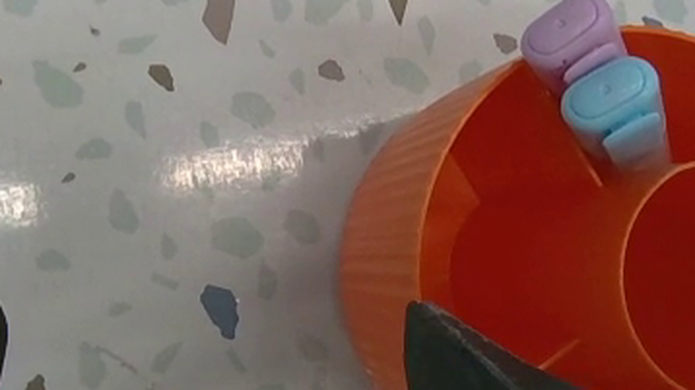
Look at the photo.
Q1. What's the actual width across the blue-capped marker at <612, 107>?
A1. My estimate is 2.3 cm.

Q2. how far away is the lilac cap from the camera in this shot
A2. The camera is 18.9 cm from the lilac cap.

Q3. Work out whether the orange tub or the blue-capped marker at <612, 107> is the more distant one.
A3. The farther one is the orange tub.

